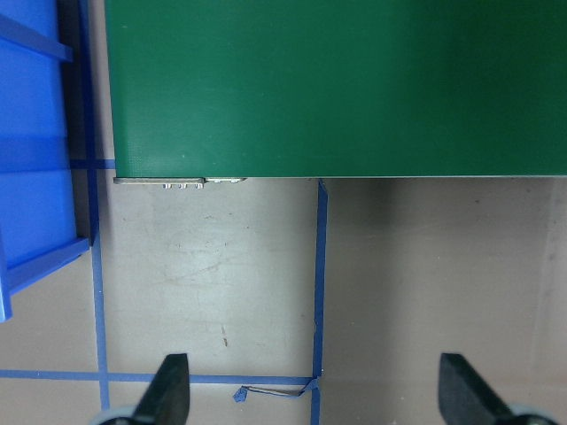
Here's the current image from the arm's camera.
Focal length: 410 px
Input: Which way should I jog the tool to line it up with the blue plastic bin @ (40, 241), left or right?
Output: left
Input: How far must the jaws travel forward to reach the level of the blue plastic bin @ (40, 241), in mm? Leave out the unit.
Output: 206
